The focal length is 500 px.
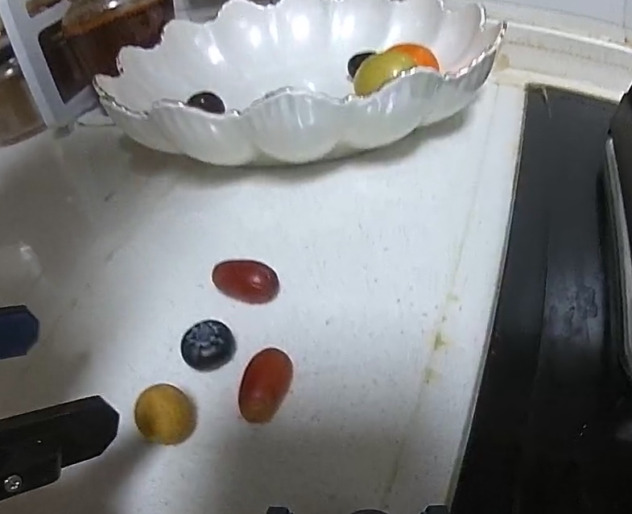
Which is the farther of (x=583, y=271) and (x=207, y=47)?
(x=207, y=47)

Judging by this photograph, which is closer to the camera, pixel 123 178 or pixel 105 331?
pixel 105 331

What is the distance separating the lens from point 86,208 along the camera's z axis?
321 millimetres

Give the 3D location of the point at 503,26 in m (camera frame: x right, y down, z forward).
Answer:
(0.117, -0.161, 0.290)

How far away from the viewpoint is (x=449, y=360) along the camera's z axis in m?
0.185

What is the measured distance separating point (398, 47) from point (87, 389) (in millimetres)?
297

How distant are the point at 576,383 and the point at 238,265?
15.0cm

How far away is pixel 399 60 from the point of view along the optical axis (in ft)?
0.966

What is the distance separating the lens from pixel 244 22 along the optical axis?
16.79 inches

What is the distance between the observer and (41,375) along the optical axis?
0.212 m

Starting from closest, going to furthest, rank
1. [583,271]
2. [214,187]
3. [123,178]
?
[583,271] → [214,187] → [123,178]

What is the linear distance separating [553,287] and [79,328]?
0.746ft

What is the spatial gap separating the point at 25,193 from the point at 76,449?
329 millimetres

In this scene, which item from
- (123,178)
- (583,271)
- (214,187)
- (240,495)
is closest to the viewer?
(240,495)

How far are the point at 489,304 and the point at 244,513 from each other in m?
0.131

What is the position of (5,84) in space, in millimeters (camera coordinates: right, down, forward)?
(-314, -198, 419)

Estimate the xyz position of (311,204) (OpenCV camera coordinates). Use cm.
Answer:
(-0.2, -2.9, 27.5)

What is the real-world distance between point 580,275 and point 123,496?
216 mm

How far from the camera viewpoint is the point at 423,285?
0.713 ft

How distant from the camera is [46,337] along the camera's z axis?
0.761ft

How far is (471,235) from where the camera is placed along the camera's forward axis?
239mm

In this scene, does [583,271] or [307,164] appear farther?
[307,164]

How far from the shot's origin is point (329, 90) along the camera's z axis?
0.376 m
